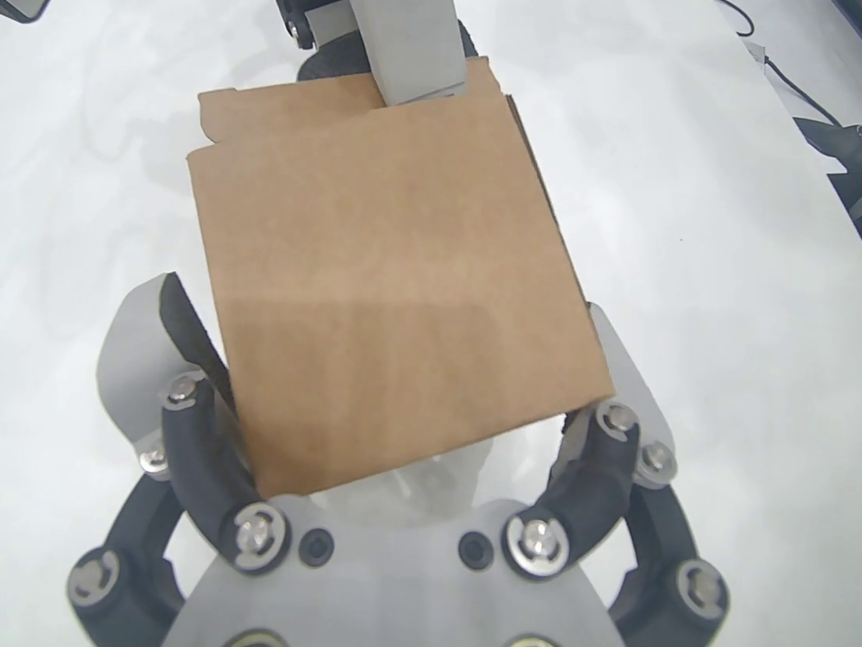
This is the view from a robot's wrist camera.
> How wide is the carton, for grasping purposes?
Options: 0.124 meters | 0.082 meters
0.082 meters
